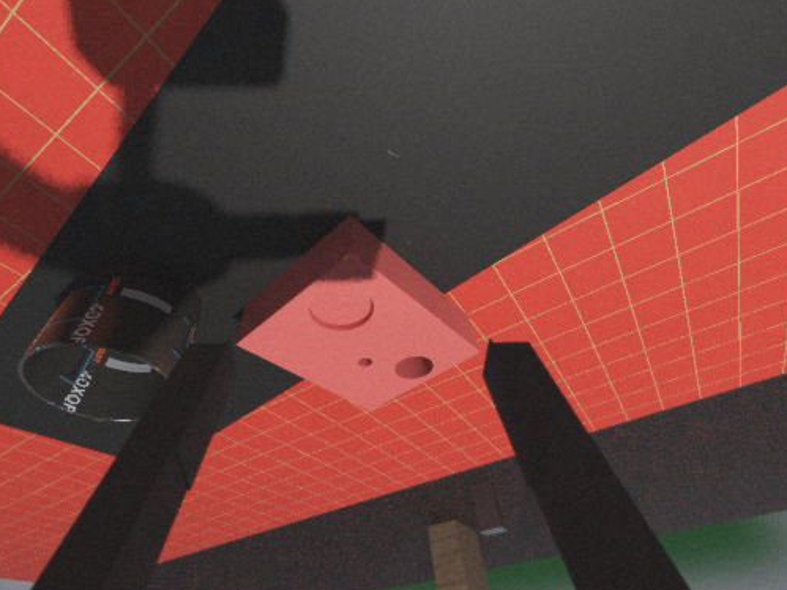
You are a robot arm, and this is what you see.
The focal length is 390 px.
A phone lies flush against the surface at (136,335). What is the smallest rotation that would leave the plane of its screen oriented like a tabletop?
about 90°
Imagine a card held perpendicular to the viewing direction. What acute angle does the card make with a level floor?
about 45°
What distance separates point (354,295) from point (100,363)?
about 17.3 centimeters
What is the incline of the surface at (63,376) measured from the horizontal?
about 90°
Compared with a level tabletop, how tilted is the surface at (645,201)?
about 0°
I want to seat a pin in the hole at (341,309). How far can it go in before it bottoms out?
about 0.5 centimeters
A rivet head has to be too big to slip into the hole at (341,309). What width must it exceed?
about 3.9 centimeters
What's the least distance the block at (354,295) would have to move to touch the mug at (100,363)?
about 2.7 centimeters
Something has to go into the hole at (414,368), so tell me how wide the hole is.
about 2.8 centimeters
